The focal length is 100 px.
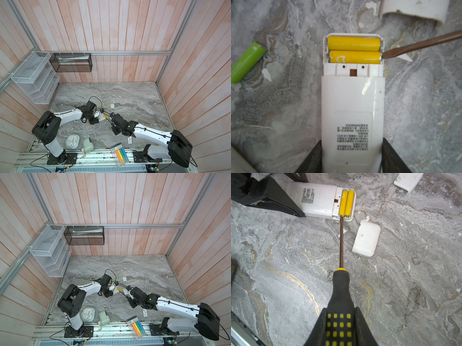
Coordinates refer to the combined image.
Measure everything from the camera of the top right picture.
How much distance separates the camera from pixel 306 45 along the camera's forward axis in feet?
0.314

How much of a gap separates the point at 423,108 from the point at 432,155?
46 mm

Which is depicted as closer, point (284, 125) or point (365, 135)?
point (365, 135)

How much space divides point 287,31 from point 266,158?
0.122m

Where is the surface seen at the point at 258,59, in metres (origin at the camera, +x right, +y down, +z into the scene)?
(-0.081, -0.024, 0.096)

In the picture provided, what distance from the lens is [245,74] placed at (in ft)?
0.317

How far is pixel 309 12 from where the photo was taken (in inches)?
3.72

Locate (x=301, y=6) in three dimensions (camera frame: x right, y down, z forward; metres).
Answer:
(-0.041, -0.069, 0.095)

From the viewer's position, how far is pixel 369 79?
77mm

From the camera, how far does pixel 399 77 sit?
9.1 cm

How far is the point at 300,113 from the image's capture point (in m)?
0.099

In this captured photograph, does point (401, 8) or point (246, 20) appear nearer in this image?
point (401, 8)

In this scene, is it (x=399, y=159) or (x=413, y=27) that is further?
(x=413, y=27)

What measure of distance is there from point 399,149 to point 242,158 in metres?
0.156

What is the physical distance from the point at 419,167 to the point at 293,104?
0.459ft

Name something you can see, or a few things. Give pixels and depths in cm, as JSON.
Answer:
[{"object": "green battery", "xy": [245, 62], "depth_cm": 9.1}, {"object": "remote control", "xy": [352, 104], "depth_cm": 7.7}, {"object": "marble table", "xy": [440, 104], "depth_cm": 8.9}]

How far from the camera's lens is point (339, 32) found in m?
0.093

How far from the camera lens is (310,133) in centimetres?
9.9
